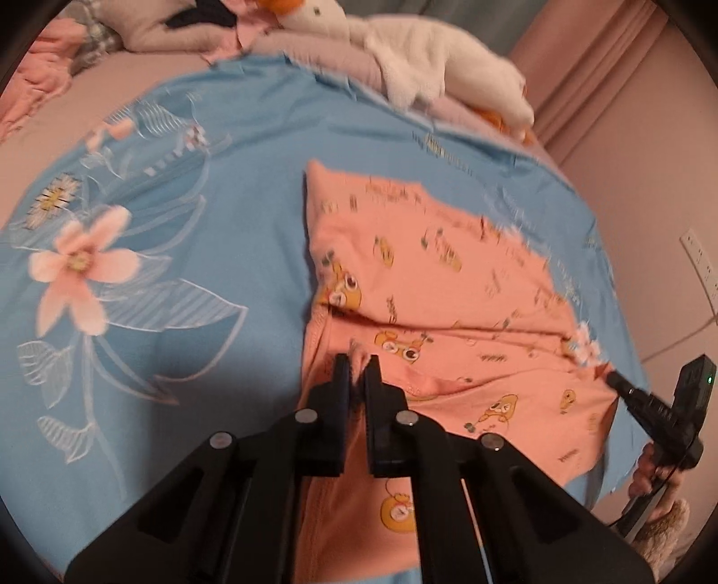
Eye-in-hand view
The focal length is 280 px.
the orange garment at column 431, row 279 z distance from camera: 22 centimetres
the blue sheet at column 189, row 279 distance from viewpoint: 15 centimetres
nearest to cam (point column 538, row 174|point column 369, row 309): point column 369, row 309
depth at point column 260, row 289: 16 centimetres
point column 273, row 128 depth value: 24 centimetres
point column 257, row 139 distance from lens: 23 centimetres
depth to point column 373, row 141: 33 centimetres
